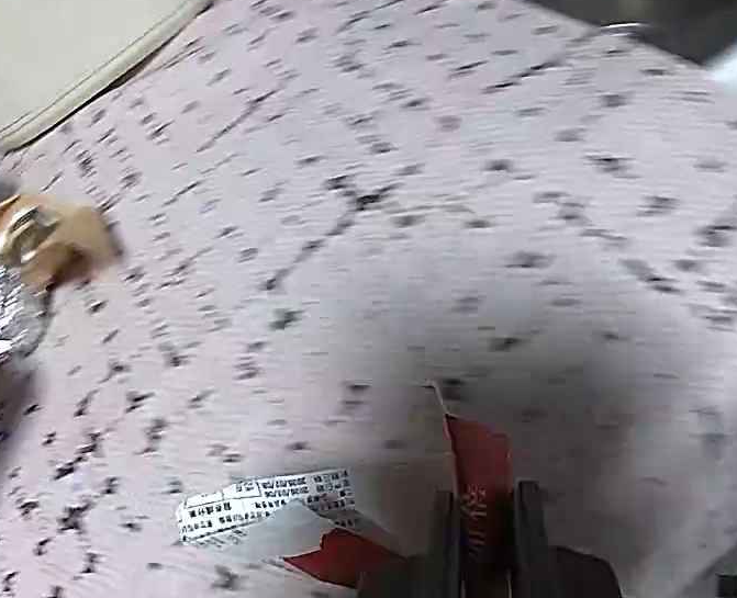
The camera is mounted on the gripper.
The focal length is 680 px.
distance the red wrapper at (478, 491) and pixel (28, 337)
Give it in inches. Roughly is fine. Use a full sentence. The distance from the red wrapper at (478, 491) to pixel (28, 337) is 9 inches.
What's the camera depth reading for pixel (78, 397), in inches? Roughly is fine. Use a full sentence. Pixel (78, 397) is at a depth of 10 inches.
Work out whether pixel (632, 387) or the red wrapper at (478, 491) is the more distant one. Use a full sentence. Of pixel (632, 387) and the red wrapper at (478, 491), the more distant from the viewpoint is pixel (632, 387).
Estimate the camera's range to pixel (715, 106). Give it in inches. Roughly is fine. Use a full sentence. Looking through the camera, pixel (715, 106) is about 8 inches away.
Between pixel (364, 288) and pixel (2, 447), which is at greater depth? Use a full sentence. Comparing pixel (2, 447) and pixel (364, 288), the more distant object is pixel (2, 447).
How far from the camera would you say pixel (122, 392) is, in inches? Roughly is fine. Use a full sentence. The distance from the camera to pixel (122, 392) is 10 inches.
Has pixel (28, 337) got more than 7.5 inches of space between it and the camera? Yes.
